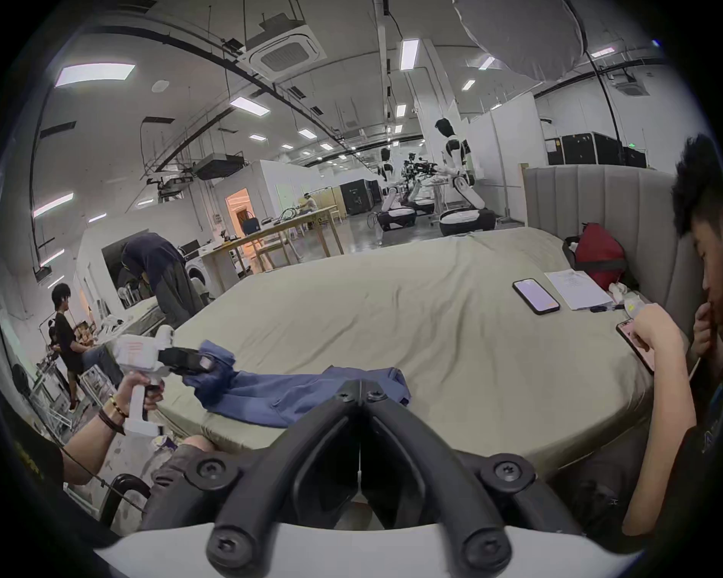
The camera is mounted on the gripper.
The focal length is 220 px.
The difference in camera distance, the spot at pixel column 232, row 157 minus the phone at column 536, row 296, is 16.4 ft.
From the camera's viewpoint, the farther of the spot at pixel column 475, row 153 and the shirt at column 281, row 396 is the spot at pixel column 475, row 153.
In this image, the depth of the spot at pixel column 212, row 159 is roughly 15.3 ft.
